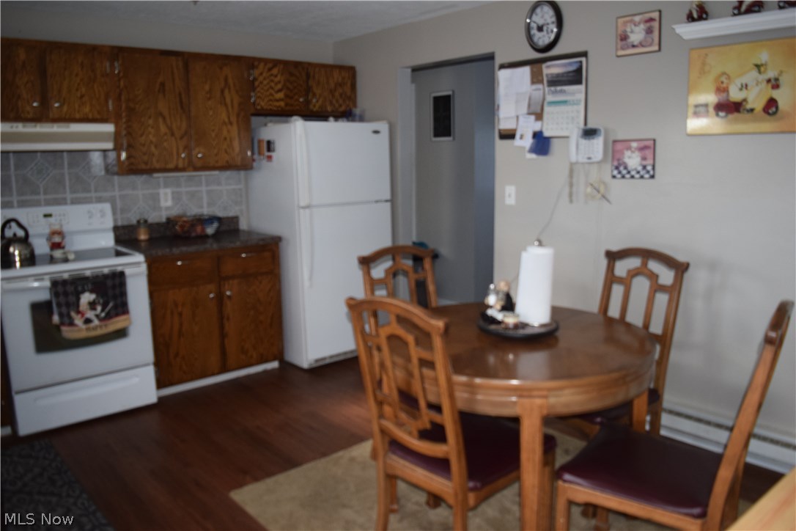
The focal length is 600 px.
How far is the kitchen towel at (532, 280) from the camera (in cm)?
255.1
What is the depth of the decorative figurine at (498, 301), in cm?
256.5
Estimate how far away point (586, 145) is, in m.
3.245
